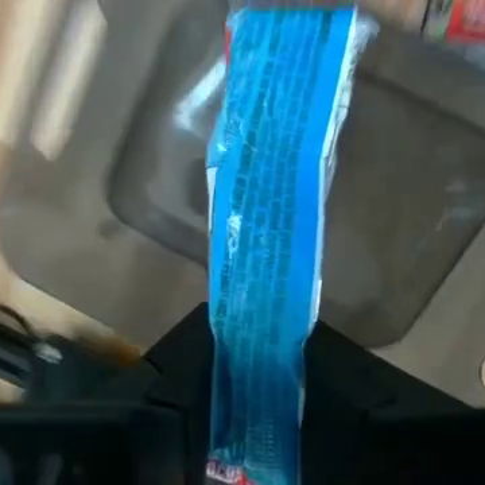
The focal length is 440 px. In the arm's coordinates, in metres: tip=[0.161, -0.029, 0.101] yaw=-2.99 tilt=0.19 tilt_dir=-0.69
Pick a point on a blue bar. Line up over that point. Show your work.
Blue bar: pixel (272, 229)
Where the gripper would land: (248, 323)
Offset right in the picture ≈ 0.005 m
Offset up in the picture ≈ 0.027 m
Picture right, in the arm's axes = (cos(yaw), sin(yaw)) = (cos(-2.99), sin(-2.99)) = (-0.989, -0.151)
Picture up, in the arm's axes = (-sin(yaw), cos(yaw)) = (0.151, -0.989)
Move = offset right × picture right + offset up × picture up = 0.005 × (-0.989, -0.151) + 0.027 × (0.151, -0.989) = (-0.001, -0.027) m
New position = tip + move = (0.161, -0.029) + (-0.001, -0.027) = (0.160, -0.056) m
Distance to move = √((-0.001)² + (-0.027)²) = 0.027 m
Lined up before the move (within 0.02 m)? 0.027 ≥ 0.02, so no
